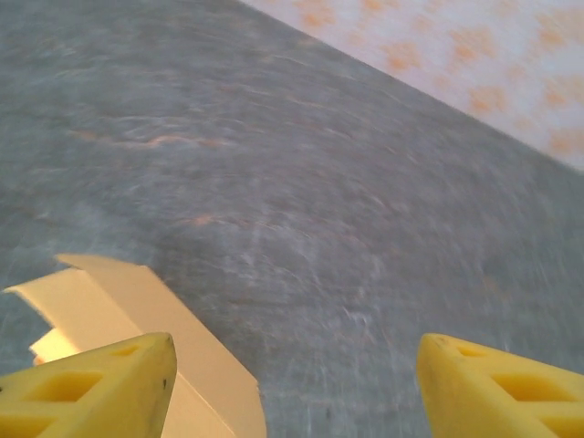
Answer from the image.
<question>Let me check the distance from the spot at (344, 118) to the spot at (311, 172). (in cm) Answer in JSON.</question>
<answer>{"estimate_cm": 10.6}</answer>
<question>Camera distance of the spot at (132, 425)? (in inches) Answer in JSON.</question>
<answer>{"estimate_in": 2.8}</answer>
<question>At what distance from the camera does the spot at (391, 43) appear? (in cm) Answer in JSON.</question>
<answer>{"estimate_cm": 51.0}</answer>
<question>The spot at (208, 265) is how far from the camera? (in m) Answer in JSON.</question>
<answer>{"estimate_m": 0.380}</answer>
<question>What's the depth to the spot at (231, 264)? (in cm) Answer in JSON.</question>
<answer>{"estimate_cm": 38.5}</answer>
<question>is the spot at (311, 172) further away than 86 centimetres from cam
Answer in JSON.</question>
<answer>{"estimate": false}</answer>
